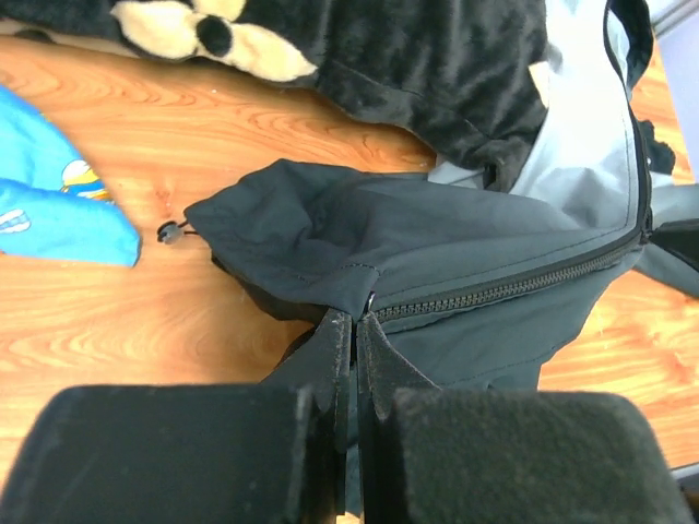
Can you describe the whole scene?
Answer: Seen from above, a dark grey and light grey garment with a zipper lies on a wood-grain surface, with a gripper's dark jaws meeting at it. A fuzzy black cloth with cream and tan patches lies along the top. A bright blue cloth with a small printed design is at the left.
In this photo, does the point at column 101, row 198 lie less than 200 mm from the point the shot was taken from?
Answer: no
Estimate how far from the lens the zipper at column 513, row 286 is. Measure in millimetres. Tell me briefly.
Answer: It's roughly 210 mm from the lens.
Give me the range from the camera to the point at column 440, row 47. Measure in millimetres. Tell me briefly.
Answer: Maybe 335 mm.
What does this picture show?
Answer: A gripper's two dark jaws are closed at a dark grey garment with a zipper, lying on a wood-grain surface among other cloth items.
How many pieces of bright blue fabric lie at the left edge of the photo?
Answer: One, with a fold across it.
